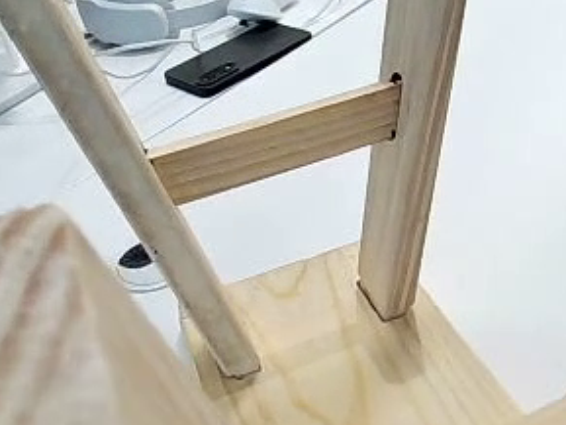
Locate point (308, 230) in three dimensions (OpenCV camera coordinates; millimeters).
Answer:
(18, 13, 416)

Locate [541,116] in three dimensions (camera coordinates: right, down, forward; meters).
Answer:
(0.215, -0.079, 0.491)

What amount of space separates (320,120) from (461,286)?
6.76 inches

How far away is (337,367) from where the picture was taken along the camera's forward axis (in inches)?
11.36

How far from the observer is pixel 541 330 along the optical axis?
12.58 inches

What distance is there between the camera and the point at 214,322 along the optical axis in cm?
26.1

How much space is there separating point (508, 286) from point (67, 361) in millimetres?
329

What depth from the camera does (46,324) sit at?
66mm

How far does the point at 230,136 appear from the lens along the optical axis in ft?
0.729

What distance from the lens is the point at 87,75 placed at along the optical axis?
183mm

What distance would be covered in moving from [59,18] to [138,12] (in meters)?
0.571

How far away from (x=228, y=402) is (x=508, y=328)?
16.1cm

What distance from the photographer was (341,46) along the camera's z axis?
0.658 m

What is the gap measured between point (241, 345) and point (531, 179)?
0.266m

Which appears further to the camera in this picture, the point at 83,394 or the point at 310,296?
the point at 310,296

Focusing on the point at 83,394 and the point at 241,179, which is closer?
the point at 83,394

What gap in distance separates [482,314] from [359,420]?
0.374 feet

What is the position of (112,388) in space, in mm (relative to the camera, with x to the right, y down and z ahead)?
(-17, 18, 60)

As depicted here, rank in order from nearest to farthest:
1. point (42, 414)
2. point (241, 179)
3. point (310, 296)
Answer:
1. point (42, 414)
2. point (241, 179)
3. point (310, 296)

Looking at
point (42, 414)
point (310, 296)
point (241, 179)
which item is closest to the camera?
point (42, 414)

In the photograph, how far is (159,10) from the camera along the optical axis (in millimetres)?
707

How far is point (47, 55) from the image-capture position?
17.4 cm
